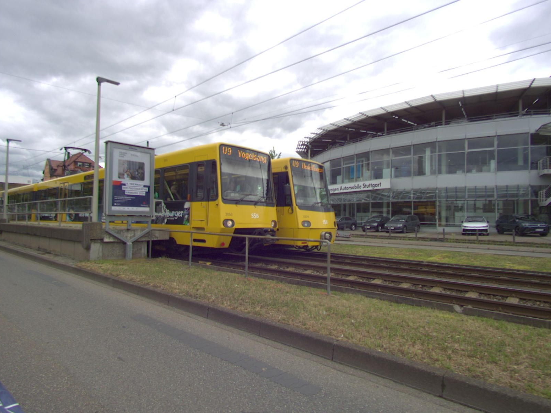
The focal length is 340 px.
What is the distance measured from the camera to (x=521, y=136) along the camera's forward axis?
32.0 meters

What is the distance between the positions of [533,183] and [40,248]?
35.5 meters

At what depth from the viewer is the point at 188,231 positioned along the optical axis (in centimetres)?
874

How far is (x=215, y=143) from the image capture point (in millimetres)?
9937

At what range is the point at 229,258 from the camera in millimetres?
11966

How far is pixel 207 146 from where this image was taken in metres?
9.97

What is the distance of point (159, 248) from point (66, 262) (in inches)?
122

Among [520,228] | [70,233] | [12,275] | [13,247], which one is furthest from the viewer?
[520,228]

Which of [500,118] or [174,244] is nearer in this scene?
[174,244]

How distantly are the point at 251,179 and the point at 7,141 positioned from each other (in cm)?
1362

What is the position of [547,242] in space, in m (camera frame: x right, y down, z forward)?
(16.55, 2.15, 22.02)

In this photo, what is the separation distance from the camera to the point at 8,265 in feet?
31.5

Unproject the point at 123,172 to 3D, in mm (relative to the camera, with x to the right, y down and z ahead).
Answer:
(-4289, -932, 9405)

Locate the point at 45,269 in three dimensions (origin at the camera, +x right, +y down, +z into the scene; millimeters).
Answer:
(-6130, 1627, 8801)

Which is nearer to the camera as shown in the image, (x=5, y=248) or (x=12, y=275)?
(x=12, y=275)

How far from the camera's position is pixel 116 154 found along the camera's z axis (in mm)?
9288

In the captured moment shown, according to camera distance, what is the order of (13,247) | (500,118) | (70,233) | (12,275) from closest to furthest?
(12,275)
(70,233)
(13,247)
(500,118)

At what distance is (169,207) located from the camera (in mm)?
10974

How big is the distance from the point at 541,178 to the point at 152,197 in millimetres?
32727

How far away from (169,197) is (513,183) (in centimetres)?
3089

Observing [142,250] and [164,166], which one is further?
[164,166]

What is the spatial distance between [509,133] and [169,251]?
104ft

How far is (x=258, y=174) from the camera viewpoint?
1140 cm
